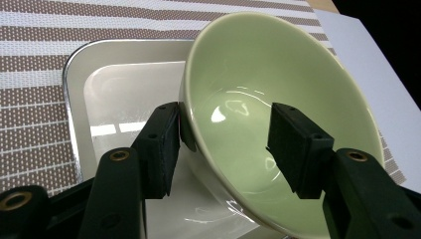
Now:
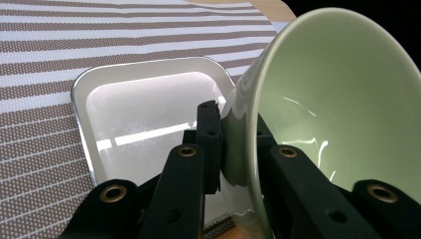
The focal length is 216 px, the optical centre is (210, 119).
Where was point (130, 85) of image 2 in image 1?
[142, 68]
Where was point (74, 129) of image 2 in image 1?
[64, 122]
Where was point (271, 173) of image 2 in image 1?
on the gripper
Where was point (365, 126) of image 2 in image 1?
out of view
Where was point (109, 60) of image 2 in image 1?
[119, 34]
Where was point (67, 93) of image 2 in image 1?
[59, 71]
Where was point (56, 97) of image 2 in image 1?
[44, 75]
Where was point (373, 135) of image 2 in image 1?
out of view
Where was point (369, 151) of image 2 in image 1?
out of view
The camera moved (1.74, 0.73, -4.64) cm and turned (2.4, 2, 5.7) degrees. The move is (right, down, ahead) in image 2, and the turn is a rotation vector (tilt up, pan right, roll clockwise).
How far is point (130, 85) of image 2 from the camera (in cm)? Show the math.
In image 1: (142, 68)
Lens distortion: small
With the camera's turn undone = (142, 68) rotated by (-2.4, -2, -5.7) degrees = (130, 84)
Disparity in y = 84 − 85 = -1 px, too small to triangulate
Depth ≈ 20.3 cm
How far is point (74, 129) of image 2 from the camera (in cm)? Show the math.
In image 1: (64, 122)
Lens distortion: small
With the camera's turn undone = (64, 122) rotated by (-2.4, -2, -5.7) degrees = (54, 147)
Disparity in x = 54 − 74 = -20 px
Pixels from centre = 54 − 210 = -156 px
Depth = (focal length × move right − pixels from centre × move ahead) ÷ disparity = (216 × 1.74 − (-156) × (-4.64)) ÷ (-20) = (375.84 − 723.84) ÷ (-20) = -348 ÷ (-20) = 17.4 cm
